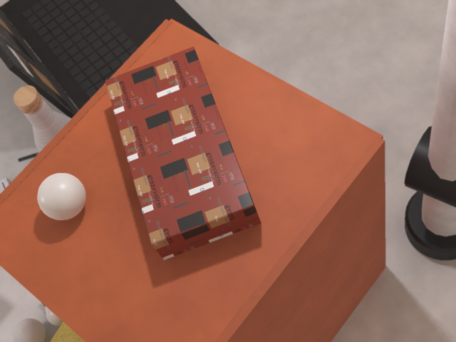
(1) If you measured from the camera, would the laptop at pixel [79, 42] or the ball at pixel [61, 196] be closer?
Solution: The ball.
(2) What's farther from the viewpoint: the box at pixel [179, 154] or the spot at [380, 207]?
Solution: The spot at [380, 207].
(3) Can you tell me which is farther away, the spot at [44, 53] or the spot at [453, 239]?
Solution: The spot at [44, 53].
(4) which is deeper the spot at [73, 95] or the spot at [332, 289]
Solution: The spot at [73, 95].
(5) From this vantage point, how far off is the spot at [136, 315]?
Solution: 0.597 m.
